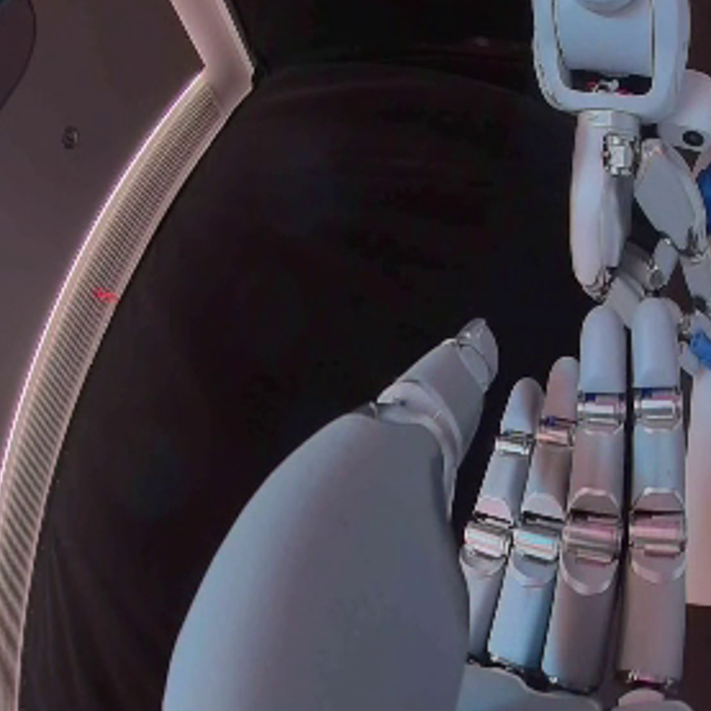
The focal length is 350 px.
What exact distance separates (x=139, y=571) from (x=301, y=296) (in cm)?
61.0

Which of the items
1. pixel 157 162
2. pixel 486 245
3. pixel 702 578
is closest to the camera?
pixel 702 578

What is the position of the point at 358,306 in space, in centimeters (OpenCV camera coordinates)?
(0.5, -8.2, 74.2)

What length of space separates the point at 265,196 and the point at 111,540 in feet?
2.598

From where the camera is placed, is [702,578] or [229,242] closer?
[702,578]

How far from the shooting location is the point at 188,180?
106.3 centimetres

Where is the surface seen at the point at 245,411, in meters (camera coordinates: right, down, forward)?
(-0.229, 0.086, 0.709)

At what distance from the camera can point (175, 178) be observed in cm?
102.1

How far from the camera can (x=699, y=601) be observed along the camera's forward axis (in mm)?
120

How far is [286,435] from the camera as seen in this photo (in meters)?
0.670

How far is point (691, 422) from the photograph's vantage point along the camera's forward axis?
7.34 inches

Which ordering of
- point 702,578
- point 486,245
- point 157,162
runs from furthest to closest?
point 157,162, point 486,245, point 702,578

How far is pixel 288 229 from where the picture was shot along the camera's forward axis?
2.843 ft

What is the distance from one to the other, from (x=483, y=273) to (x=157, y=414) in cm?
77.5

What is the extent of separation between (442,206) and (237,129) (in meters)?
0.757

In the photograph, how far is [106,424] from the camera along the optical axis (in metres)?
0.809

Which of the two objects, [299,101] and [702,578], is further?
[299,101]

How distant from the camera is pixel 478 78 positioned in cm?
96.6

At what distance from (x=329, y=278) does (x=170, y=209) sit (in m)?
0.632

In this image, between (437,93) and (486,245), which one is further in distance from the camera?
(437,93)

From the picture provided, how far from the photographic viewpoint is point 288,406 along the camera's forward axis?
691 millimetres

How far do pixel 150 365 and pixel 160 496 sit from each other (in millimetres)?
273

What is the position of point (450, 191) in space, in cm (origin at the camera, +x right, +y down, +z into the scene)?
(21.6, -32.7, 81.1)
